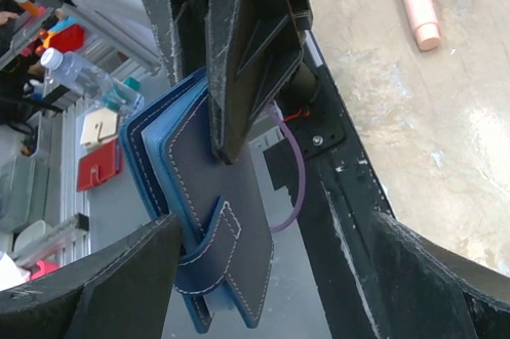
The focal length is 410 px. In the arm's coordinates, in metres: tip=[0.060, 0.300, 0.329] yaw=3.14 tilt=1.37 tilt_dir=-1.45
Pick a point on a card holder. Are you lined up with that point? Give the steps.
Card holder: pixel (222, 228)
Where the gripper would land, going straight down: (443, 311)
Offset right in the image ≈ -0.025 m
Offset up in the image ≈ 0.003 m
Image right, in the arm's axes = (cos(yaw), sin(yaw)) = (cos(3.14), sin(3.14)) = (-1.000, 0.002)
Image up, in the arm's axes = (-sin(yaw), cos(yaw)) = (-0.002, -1.000)
Move = offset right · image right + offset up · image up = -0.025 · (-1.000, 0.002) + 0.003 · (-0.002, -1.000) = (0.025, -0.003) m
New position = tip + move = (0.060, 0.300) + (0.025, -0.003) = (0.085, 0.297) m
Distance to move = √(0.025² + (-0.003)²) = 0.025 m
Lined up (within 0.02 m)? 0.025 ≥ 0.02, so no
